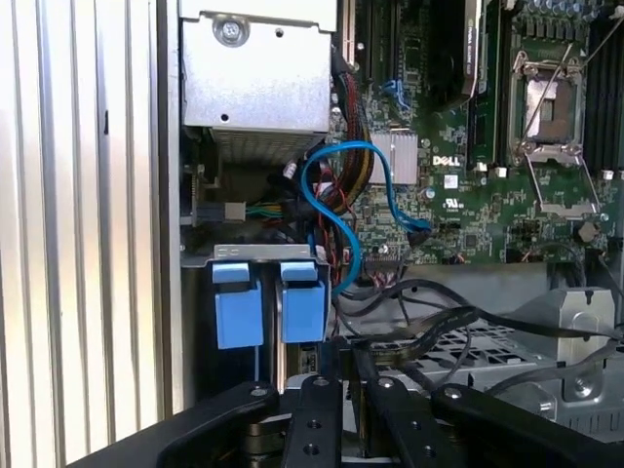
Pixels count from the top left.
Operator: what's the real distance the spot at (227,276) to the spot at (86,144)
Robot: 0.208 m
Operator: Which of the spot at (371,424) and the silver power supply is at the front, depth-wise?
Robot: The spot at (371,424) is closer.
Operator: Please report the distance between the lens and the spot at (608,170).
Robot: The depth is 0.363 m.
